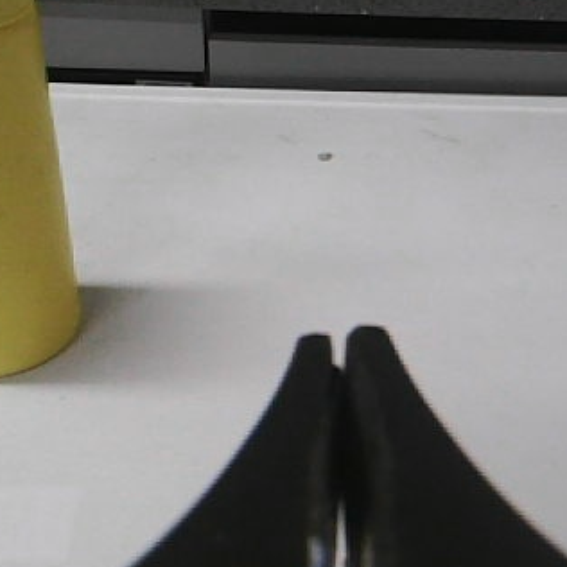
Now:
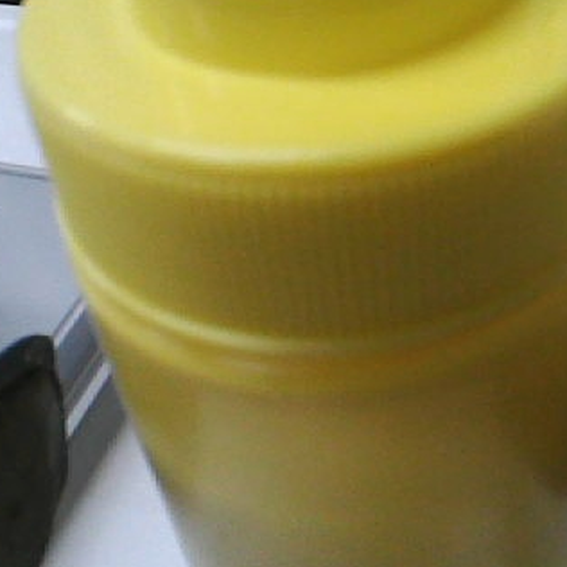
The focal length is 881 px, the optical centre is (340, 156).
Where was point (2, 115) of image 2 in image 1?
out of view
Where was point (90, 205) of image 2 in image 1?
out of view
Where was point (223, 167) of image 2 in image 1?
out of view
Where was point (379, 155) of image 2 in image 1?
out of view
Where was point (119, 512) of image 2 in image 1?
out of view
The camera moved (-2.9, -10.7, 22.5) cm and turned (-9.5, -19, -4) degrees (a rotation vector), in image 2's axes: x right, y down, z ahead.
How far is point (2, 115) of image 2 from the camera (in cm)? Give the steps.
Match in image 1: out of view, so can't triangulate
Depth by eye: about 37.7 cm
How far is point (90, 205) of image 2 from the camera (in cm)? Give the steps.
Match in image 1: out of view, so can't triangulate
Depth by eye: about 7.6 cm
